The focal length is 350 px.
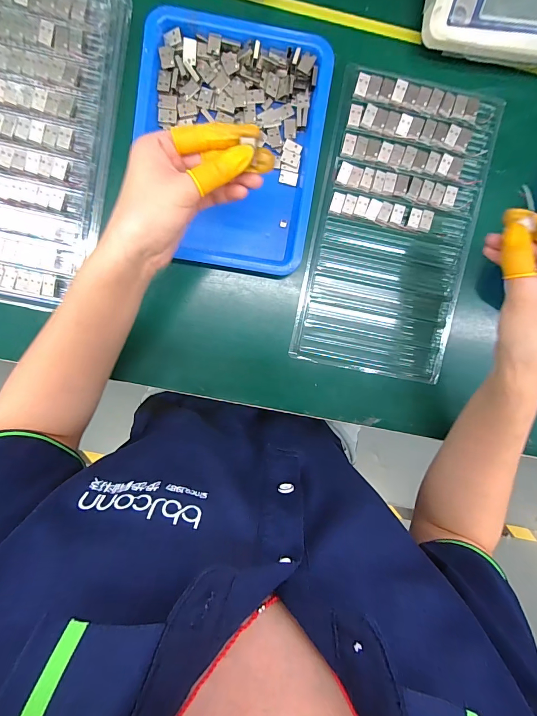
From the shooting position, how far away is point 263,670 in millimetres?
149

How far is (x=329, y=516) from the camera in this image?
23.8 cm

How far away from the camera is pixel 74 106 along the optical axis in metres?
0.33

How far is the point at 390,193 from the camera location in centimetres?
35.3

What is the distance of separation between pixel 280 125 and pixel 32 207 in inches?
10.00

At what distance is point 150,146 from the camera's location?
0.24 m

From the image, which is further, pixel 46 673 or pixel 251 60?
pixel 251 60

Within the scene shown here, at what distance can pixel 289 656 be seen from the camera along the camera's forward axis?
157mm

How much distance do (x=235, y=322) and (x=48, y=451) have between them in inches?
8.06

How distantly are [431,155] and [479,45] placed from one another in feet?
0.31

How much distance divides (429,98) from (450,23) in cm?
5.4

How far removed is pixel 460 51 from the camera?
0.32m

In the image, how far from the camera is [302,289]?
367 mm

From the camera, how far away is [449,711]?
0.481ft

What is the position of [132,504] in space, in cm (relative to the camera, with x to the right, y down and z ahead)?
(-8.2, 8.9, 20.9)

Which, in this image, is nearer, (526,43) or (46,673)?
(46,673)

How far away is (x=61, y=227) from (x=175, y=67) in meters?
0.18

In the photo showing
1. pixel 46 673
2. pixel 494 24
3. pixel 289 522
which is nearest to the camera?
pixel 46 673

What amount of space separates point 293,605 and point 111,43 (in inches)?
18.49

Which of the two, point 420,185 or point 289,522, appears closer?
point 289,522

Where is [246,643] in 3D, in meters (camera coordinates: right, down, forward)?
(-0.010, 0.129, 0.156)

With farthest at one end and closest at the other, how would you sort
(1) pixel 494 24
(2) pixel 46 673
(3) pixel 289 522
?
1. (1) pixel 494 24
2. (3) pixel 289 522
3. (2) pixel 46 673

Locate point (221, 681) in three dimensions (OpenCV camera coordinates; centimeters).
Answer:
(-1.9, 13.2, 14.1)
